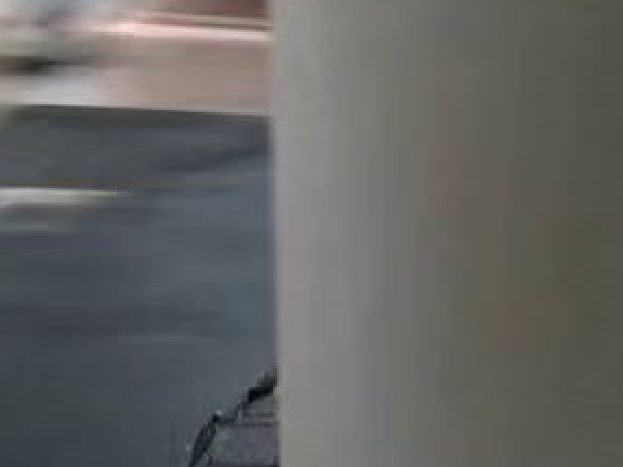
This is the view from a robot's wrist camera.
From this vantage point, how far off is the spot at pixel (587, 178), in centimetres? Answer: 5.1 cm
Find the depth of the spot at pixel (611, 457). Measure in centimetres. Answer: 5.3 cm
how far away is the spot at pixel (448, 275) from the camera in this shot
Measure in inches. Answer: 2.1 in
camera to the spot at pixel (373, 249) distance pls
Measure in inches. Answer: 2.2 in
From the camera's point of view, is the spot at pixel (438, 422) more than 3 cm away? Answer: yes
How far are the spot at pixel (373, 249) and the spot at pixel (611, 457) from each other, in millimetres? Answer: 20 mm
